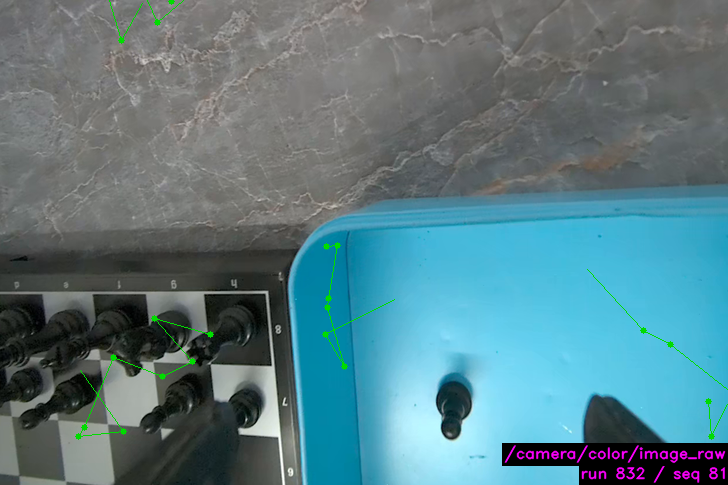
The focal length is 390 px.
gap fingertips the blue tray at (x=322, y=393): 61 mm.
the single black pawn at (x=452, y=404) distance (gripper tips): 79 mm.
